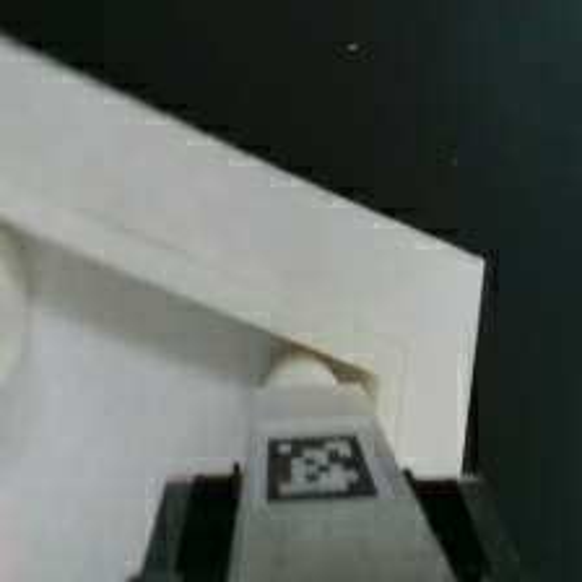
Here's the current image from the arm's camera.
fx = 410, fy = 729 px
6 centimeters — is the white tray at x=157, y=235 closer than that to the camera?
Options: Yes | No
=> No
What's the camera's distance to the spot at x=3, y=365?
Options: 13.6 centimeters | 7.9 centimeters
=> 13.6 centimeters
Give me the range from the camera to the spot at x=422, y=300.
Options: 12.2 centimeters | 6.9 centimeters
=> 12.2 centimeters
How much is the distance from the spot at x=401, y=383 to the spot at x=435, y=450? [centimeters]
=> 1.5 centimeters
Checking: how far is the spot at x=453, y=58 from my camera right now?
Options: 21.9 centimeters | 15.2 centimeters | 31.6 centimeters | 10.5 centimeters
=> 15.2 centimeters
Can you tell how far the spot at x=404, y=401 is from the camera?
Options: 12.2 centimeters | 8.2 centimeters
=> 12.2 centimeters
